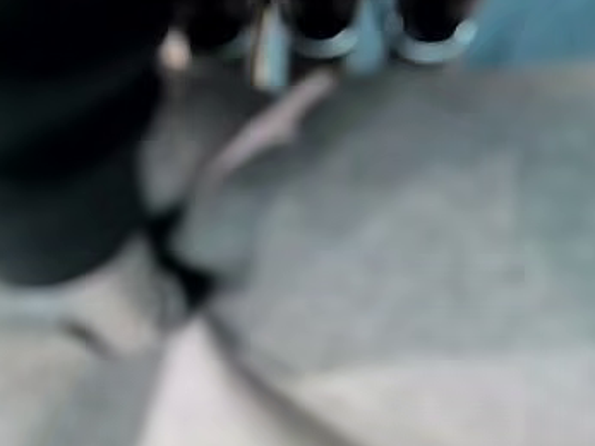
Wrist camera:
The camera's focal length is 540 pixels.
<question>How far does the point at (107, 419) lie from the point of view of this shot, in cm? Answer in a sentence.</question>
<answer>The point at (107, 419) lies at roughly 9.1 centimeters from the camera.</answer>
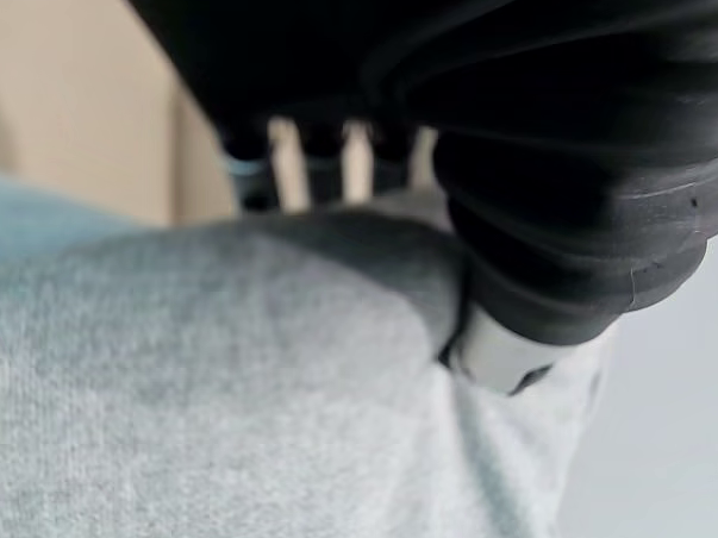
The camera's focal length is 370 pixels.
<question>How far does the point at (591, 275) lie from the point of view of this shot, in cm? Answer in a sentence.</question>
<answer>The point at (591, 275) lies at roughly 6.0 centimeters from the camera.</answer>
